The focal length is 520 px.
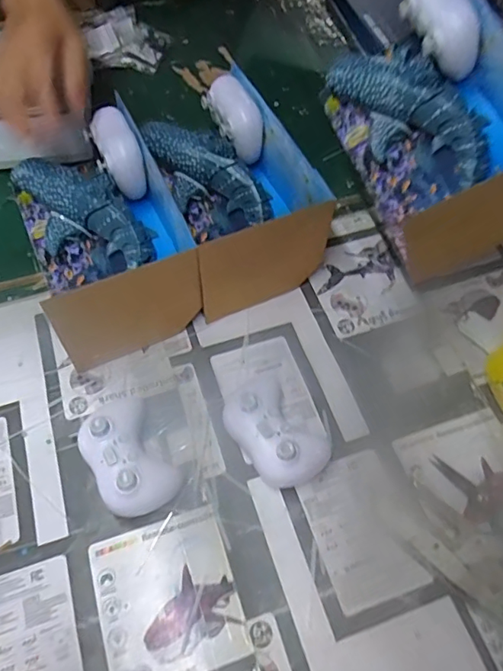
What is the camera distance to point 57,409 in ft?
1.794

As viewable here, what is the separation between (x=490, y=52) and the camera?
519 millimetres

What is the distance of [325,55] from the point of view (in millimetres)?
887

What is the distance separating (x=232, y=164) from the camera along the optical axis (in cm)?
62.8

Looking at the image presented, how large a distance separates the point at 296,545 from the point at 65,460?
241 millimetres

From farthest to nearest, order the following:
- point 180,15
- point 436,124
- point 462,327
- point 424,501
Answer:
point 180,15, point 462,327, point 436,124, point 424,501

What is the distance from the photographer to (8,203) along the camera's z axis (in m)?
0.706

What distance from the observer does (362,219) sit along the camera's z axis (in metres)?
0.685

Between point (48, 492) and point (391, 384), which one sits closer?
point (48, 492)

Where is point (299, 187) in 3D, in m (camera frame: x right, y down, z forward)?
(0.057, -0.174, 0.608)

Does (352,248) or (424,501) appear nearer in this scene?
(424,501)

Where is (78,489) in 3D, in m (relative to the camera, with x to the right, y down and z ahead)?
(-0.169, 0.150, 0.505)

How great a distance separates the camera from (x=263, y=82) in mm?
851

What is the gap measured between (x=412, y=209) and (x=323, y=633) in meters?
0.419

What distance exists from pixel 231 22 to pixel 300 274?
0.617m

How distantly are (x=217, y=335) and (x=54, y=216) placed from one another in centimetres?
23.9

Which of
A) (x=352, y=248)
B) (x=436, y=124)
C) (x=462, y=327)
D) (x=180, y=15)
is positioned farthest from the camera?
(x=180, y=15)

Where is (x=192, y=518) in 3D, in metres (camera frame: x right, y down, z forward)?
(-0.056, 0.173, 0.487)

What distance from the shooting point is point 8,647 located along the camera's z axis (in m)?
0.434

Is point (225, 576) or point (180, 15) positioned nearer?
point (225, 576)

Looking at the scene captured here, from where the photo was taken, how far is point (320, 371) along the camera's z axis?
1.885ft

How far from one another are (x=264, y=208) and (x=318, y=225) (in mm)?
77

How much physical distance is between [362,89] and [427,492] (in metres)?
0.432
